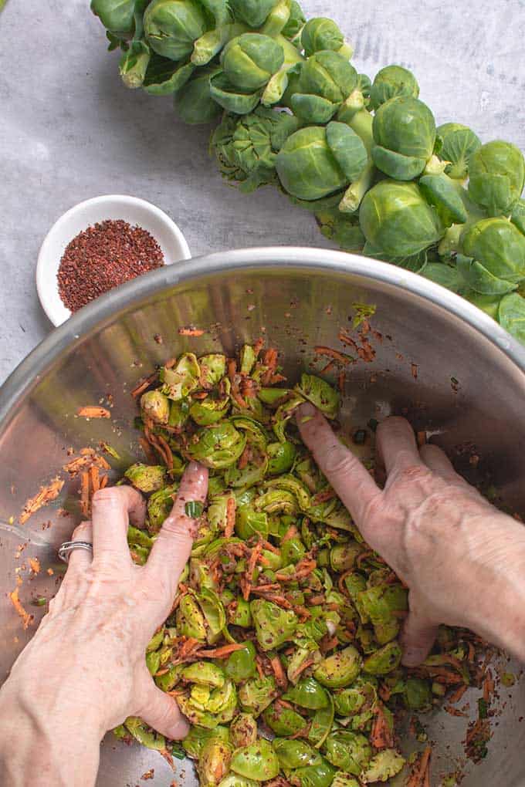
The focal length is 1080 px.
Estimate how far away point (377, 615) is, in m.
0.557
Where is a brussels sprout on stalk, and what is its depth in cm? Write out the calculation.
Pixel: (403, 136)
Edge pixels: (399, 180), (407, 96)
Size in the image = √((407 - 399)² + (180 - 96)²) = 84 px
Real size ≈ 4.1 cm
Distance = focal length × real size / size in the image = 1080 × 4.1 / 84 = 52.7 cm
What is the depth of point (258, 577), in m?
0.562
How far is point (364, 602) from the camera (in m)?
0.559
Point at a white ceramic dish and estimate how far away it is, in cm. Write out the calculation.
Pixel: (89, 218)
Edge pixels: (36, 271), (162, 211)
Size in the image = √((162 - 36)² + (271 - 211)²) = 140 px
Real size ≈ 7.9 cm
Distance = focal length × real size / size in the image = 1080 × 7.9 / 140 = 60.9 cm
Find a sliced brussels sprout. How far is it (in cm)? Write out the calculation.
Pixel: (217, 445)
Edge pixels: (188, 454), (245, 437)
Size in the image = √((245 - 188)² + (454 - 437)²) = 59 px
Real size ≈ 3.1 cm
Distance = focal length × real size / size in the image = 1080 × 3.1 / 59 = 56.7 cm
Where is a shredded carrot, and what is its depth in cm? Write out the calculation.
Pixel: (219, 651)
Edge pixels: (196, 656), (244, 646)
Size in the image = √((244 - 196)² + (656 - 646)²) = 49 px
Real size ≈ 2.5 cm
Distance = focal length × real size / size in the image = 1080 × 2.5 / 49 = 55.1 cm
